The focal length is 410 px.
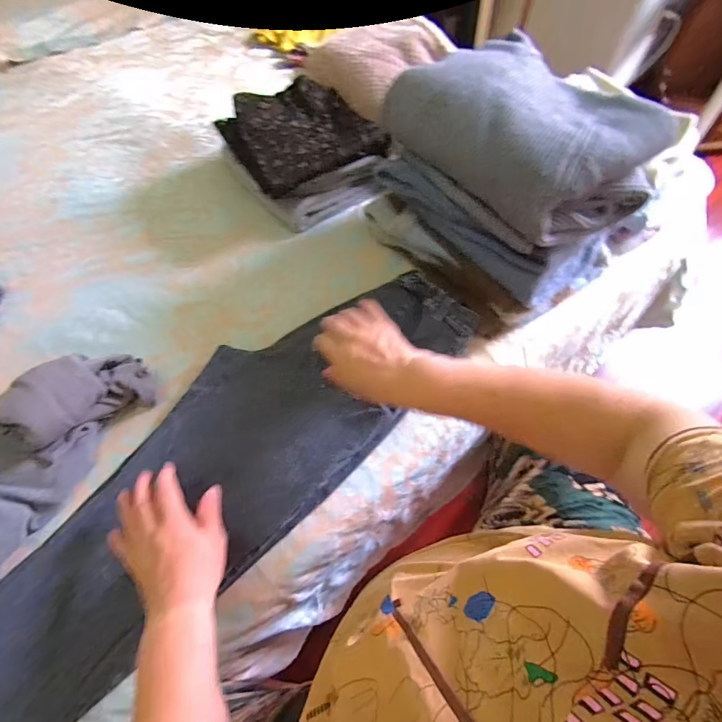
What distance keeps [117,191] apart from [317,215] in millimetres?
459

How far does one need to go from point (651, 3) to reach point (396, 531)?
225.0 centimetres

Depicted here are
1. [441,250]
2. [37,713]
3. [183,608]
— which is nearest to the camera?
[183,608]

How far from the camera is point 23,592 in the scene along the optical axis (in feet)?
1.632

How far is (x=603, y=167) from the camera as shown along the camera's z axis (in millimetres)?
465

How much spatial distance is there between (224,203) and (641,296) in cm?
88.1

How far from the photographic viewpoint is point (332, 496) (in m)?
0.550

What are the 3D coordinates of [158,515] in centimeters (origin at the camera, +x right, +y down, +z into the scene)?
(-22.1, 16.9, 45.1)

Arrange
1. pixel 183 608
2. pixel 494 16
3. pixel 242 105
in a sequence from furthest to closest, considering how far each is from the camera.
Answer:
pixel 494 16 > pixel 242 105 > pixel 183 608

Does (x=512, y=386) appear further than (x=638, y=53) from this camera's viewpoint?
No

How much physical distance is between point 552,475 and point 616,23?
2.051 m

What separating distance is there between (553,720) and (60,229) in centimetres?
103.8

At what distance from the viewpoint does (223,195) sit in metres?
0.827

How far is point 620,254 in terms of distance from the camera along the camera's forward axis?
742 millimetres

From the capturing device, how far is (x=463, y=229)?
61.0cm

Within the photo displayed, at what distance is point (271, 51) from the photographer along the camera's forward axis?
3.761 feet

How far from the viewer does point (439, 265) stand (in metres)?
0.671

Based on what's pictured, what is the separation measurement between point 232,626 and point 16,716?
0.231m

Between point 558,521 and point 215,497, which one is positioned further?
point 558,521

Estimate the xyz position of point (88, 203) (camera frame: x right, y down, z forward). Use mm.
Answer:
(-570, -330, 867)

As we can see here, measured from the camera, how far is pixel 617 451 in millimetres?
359

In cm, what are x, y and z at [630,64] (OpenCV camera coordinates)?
(124.3, -136.8, 190.8)

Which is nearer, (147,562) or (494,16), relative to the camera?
(147,562)
